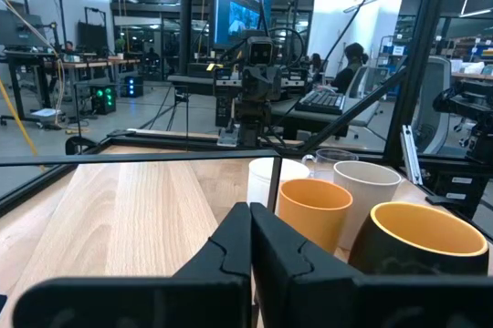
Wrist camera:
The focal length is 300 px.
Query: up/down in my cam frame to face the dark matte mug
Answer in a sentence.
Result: To face the dark matte mug head-on, the arm should shift in its camera frame down.
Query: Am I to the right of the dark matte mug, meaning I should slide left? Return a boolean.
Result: false
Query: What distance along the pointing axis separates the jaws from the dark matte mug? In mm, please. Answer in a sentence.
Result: The forward offset of the dark matte mug from the gripper's fingertips along the gripper's axis is 100 mm.
